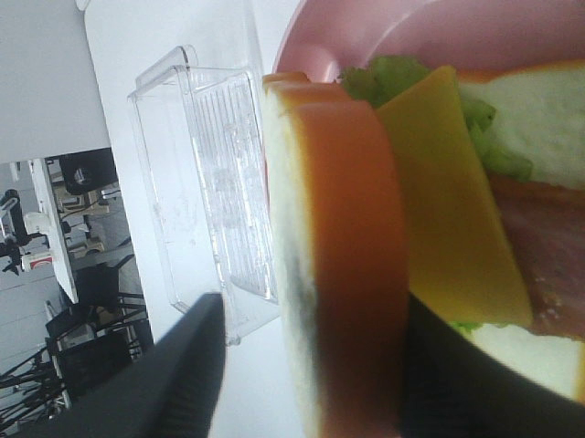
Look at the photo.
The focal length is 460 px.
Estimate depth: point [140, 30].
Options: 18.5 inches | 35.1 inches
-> 18.5 inches
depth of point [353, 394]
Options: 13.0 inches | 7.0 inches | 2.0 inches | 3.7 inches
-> 3.7 inches
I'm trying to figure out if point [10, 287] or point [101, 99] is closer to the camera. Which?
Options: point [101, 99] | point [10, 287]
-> point [101, 99]
